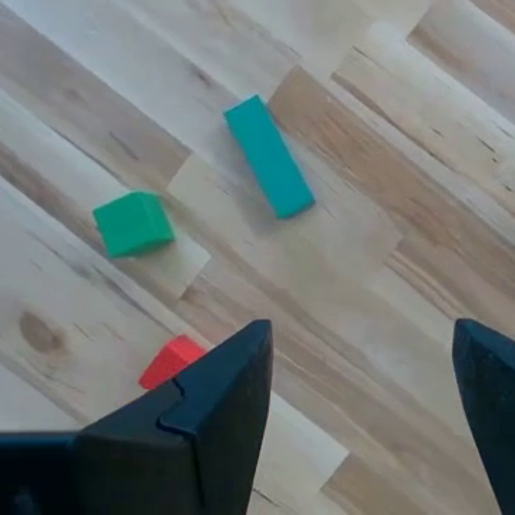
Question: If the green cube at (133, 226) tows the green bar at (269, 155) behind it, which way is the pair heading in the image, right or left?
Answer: Left.

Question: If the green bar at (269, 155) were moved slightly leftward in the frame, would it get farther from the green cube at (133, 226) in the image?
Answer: No.

